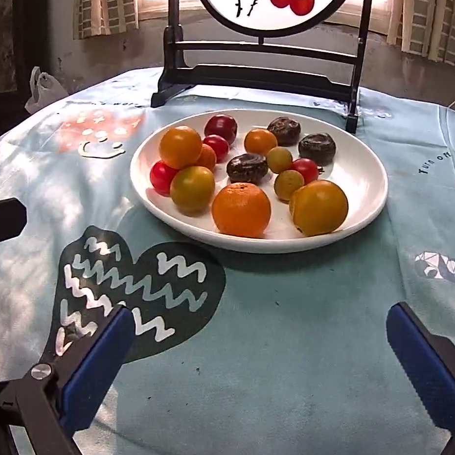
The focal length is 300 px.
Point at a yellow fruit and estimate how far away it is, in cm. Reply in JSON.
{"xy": [319, 204], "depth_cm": 19.9}
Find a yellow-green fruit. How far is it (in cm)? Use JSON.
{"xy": [192, 189], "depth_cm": 24.3}
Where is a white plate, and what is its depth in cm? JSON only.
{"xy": [357, 169], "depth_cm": 32.2}
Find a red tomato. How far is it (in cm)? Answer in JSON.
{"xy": [162, 173], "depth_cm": 26.3}
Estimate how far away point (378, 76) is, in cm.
97.0
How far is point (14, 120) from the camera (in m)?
1.185
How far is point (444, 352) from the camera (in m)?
0.073
